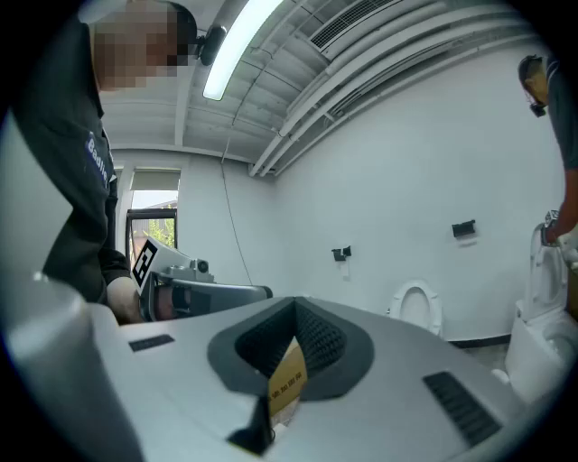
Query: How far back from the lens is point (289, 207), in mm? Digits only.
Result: 2124
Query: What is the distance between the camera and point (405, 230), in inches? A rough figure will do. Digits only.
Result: 38
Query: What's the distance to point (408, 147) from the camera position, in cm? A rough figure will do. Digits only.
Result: 88
